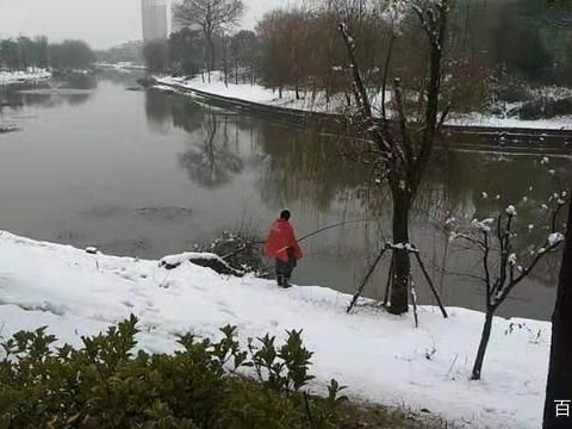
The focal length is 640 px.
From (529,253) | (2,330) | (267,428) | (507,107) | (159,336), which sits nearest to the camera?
(267,428)

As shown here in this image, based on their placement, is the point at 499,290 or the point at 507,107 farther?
the point at 507,107

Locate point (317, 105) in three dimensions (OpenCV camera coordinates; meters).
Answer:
(0.96, -3.32, 19.39)

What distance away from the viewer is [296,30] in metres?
29.7

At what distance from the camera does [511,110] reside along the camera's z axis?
35359 mm

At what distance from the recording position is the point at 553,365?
3.45 m

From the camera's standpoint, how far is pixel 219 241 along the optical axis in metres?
12.4

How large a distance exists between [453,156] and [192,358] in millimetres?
16662

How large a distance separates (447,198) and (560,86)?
79.9ft

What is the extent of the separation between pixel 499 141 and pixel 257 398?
29256mm

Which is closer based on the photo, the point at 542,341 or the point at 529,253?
the point at 542,341

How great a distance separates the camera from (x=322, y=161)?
20.6m

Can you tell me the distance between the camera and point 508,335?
7.66 metres

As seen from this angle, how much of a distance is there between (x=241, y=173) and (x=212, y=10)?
61.6 m

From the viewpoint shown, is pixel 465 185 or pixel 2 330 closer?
pixel 2 330

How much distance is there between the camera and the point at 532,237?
45.9 ft

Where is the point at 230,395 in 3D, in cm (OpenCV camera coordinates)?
(-19, 61, 214)

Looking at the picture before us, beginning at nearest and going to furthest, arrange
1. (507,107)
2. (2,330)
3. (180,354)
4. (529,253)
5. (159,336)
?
(180,354), (2,330), (159,336), (529,253), (507,107)

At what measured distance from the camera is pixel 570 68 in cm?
3572

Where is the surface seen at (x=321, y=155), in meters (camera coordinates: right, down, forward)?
(1.18, -1.98, 21.32)

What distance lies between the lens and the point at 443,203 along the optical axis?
1605cm

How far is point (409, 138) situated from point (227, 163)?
58.3 feet

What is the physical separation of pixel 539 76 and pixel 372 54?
91.6 ft
